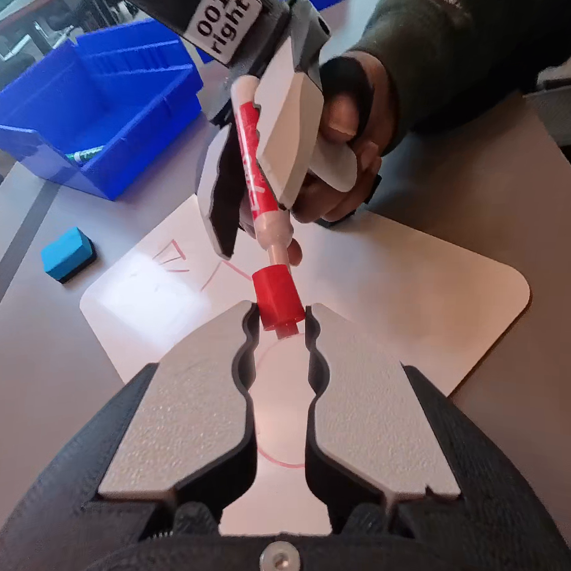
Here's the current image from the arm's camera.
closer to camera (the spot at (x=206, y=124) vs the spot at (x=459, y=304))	the spot at (x=459, y=304)
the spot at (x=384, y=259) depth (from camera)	9.7 inches
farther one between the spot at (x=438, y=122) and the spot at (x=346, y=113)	the spot at (x=438, y=122)
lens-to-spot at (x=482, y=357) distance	7.3 inches
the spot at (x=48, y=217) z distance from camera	19.4 inches
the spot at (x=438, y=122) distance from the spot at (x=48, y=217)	19.6 inches
